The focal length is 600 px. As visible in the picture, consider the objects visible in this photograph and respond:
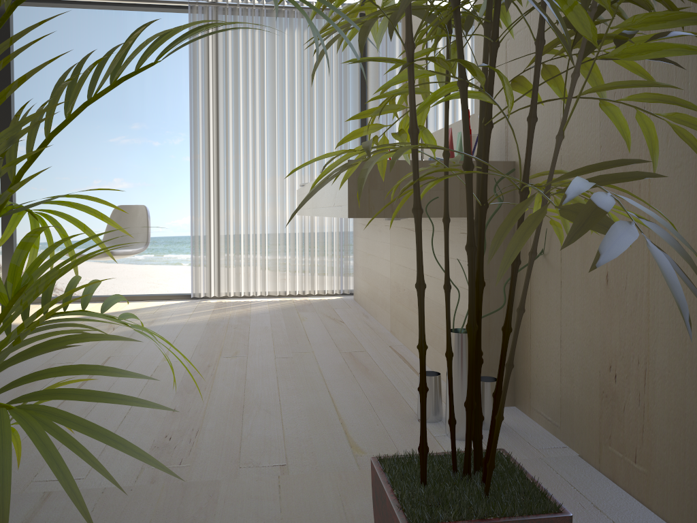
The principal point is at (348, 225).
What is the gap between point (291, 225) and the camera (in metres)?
4.30

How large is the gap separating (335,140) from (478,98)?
3.61m

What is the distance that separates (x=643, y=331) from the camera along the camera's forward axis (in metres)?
1.27

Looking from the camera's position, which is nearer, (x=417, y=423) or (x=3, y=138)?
(x=3, y=138)

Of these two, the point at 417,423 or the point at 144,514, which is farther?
the point at 417,423

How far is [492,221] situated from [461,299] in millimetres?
295

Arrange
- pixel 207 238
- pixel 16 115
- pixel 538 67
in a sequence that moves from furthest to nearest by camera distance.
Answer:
pixel 207 238
pixel 538 67
pixel 16 115

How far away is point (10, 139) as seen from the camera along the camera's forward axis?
58 cm

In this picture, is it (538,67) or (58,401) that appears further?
(58,401)

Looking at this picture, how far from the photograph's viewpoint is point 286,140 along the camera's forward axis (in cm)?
425

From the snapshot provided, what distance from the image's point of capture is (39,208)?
1321 cm

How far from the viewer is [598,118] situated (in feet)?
4.68

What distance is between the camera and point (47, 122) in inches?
24.5

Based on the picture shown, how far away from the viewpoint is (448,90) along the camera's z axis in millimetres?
773

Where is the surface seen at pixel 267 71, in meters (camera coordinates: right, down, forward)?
(-0.57, -1.09, 4.26)

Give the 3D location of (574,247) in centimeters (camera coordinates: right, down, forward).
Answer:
(58, 6, 154)

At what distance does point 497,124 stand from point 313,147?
2370 mm

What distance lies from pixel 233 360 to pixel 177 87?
12765 mm

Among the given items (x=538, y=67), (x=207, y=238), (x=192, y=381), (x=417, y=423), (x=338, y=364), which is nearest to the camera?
(x=538, y=67)

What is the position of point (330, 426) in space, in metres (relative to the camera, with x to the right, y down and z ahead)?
(-0.05, 0.58, 1.73)

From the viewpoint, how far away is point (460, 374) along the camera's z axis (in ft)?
5.31

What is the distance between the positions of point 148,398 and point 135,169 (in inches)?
506

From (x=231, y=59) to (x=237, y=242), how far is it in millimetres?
1274
